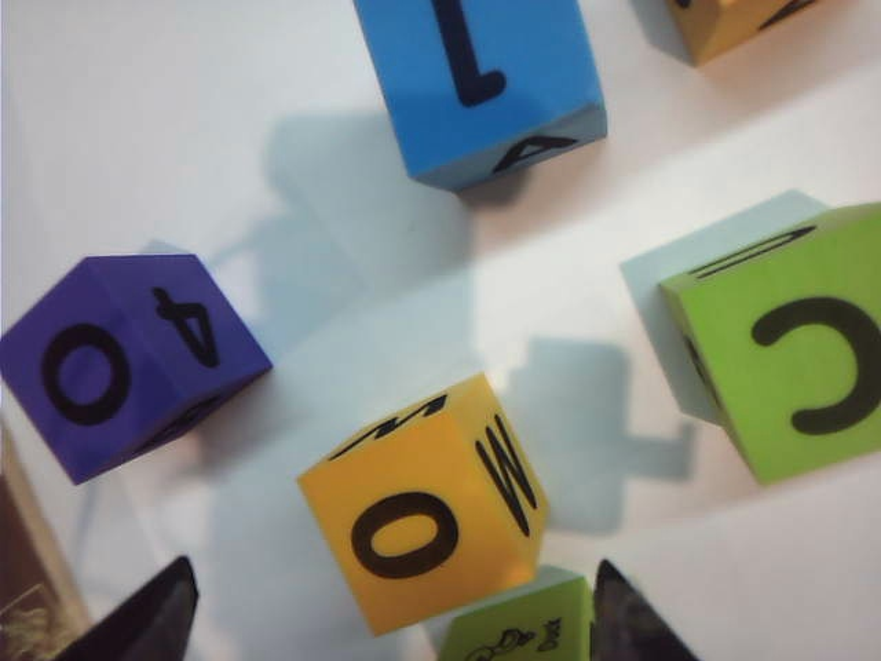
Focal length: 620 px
Question: Is the green block at pixel (778, 317) within a radius of 4.7 cm around the gripper fingertips?
(A) Yes
(B) No
Answer: B

Question: Shift needed to aim at the blue block at pixel (490, 81), excluding any forward motion?
(A) right by 1.7 cm and down by 5.9 cm
(B) right by 1.7 cm and up by 5.9 cm
Answer: B

Question: Report fingertip-to-yellow-orange cube at pixel (430, 506) range.
(A) 7.2 cm
(B) 2.0 cm
(C) 1.1 cm
(D) 3.8 cm
Answer: A

Question: how far forward must the claw go to be level with the blue block at pixel (490, 81)
(A) 4.8 cm
(B) 35.9 cm
(C) 9.4 cm
(D) 18.3 cm
Answer: C

